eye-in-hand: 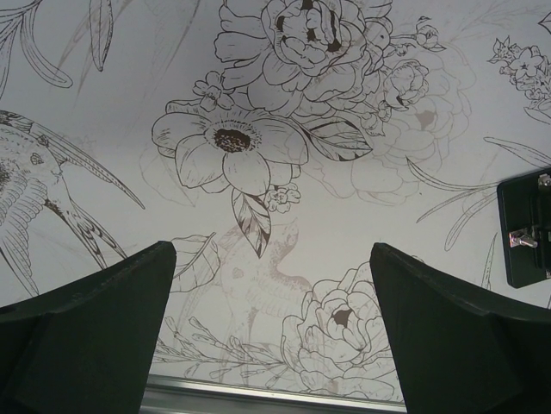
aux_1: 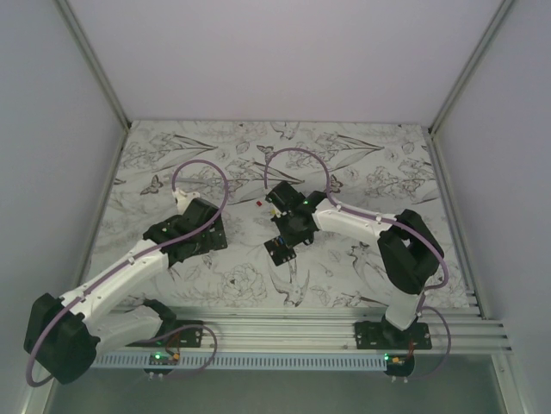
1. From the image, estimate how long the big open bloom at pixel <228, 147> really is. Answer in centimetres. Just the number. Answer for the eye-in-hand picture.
10.0
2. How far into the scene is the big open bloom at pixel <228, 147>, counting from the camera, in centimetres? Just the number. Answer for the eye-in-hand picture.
21.9
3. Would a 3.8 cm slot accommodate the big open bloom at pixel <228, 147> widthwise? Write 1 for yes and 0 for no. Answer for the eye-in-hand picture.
0
